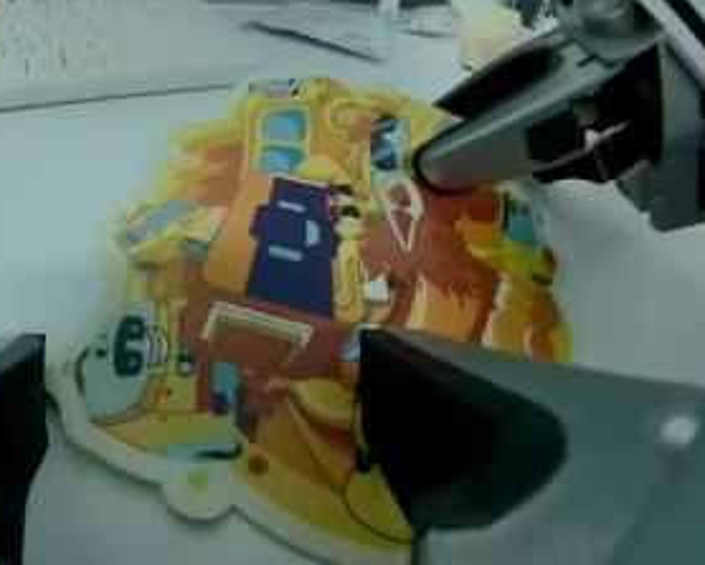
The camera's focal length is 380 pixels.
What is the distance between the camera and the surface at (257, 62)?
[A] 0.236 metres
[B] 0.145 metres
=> [A]
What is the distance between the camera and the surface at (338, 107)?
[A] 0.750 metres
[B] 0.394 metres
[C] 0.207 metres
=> [C]
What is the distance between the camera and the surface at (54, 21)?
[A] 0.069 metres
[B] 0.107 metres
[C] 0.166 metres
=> [C]
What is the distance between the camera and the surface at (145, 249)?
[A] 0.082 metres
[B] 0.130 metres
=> [B]
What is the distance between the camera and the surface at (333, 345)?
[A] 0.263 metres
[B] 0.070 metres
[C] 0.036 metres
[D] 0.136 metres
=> [D]
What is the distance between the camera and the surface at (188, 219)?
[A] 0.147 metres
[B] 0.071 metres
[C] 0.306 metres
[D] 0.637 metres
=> [A]
